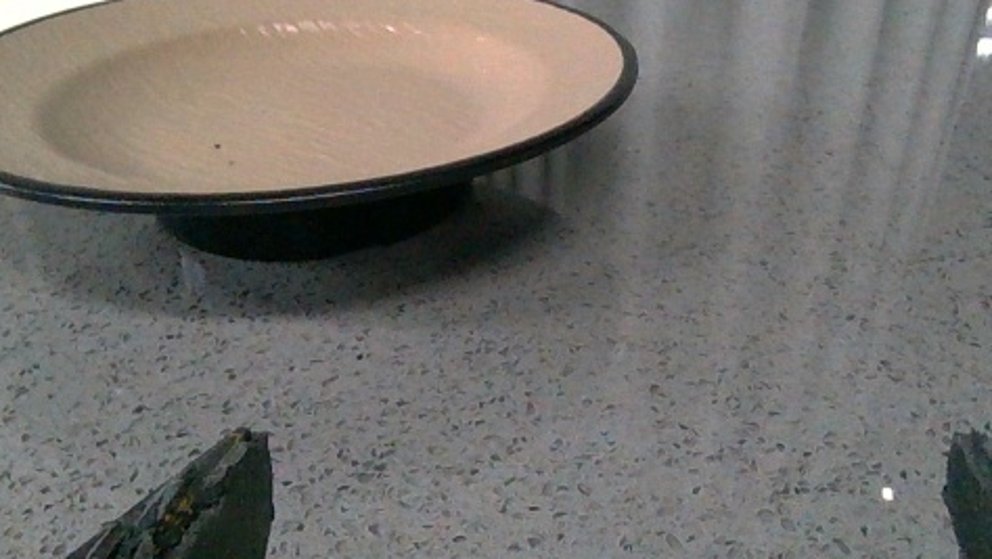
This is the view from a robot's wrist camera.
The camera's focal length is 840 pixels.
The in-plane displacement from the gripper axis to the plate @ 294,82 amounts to 10.1 cm left and 3.3 cm down.
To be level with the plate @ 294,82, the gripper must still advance 25.2 cm.
